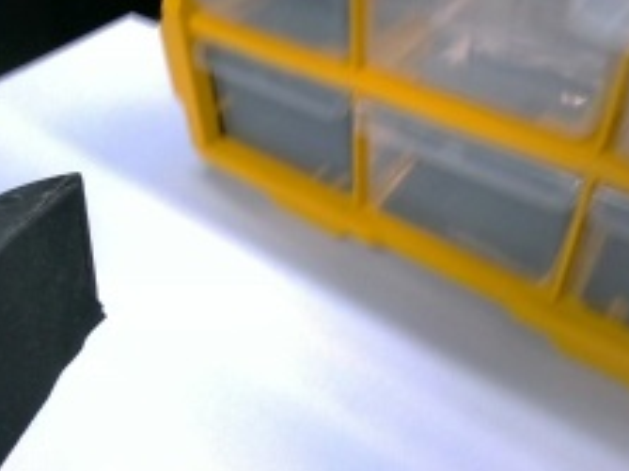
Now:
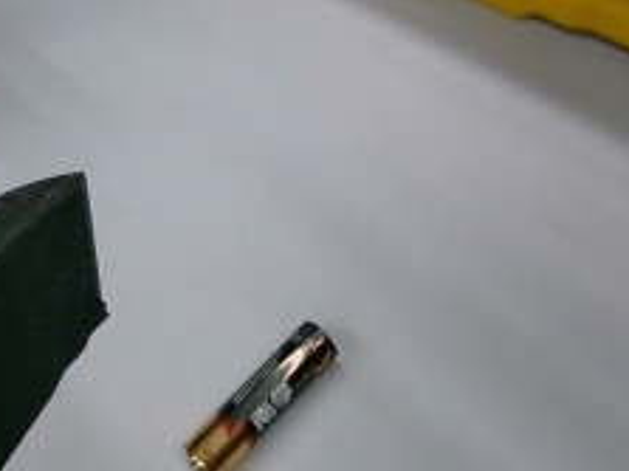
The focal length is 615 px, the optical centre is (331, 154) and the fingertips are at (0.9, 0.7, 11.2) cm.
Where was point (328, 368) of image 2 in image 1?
out of view
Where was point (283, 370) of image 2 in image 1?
out of view
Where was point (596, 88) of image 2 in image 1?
[388, 293]
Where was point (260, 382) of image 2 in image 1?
out of view
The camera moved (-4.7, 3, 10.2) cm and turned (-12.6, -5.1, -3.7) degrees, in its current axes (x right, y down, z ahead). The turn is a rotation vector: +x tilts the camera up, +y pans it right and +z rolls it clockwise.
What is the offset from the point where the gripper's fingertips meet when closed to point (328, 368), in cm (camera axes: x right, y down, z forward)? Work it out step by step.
In image 1: out of view, so can't triangulate
Estimated depth ≈ 18.3 cm
Right of the camera = (x − centre x) × depth ÷ focal length = (328 − 331) × 18.3 ÷ 615 = -0.1 cm
Down from the camera = (y − centre y) × depth ÷ focal length = (368 − 154) × 18.3 ÷ 615 = 6.4 cm
From the fingertips = (right, down, depth) − fingertips = (-0.1, 6.4, 18.3) − (0.9, 0.7, 11.2) = (-1.0, 5.7, 7.1) cm
Between the fingers? no
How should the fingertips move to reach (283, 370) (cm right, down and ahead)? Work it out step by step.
In image 1: out of view, so can't triangulate
Estimated depth ≈ 17.4 cm
Right of the camera = (x − centre x) × depth ÷ focal length = (283 − 331) × 17.4 ÷ 615 = -1.4 cm
Down from the camera = (y − centre y) × depth ÷ focal length = (370 − 154) × 17.4 ÷ 615 = 6.1 cm
From the fingertips = (right, down, depth) − fingertips = (-1.4, 6.1, 17.4) − (0.9, 0.7, 11.2) = (-2.3, 5.4, 6.2) cm
Between the fingers? no
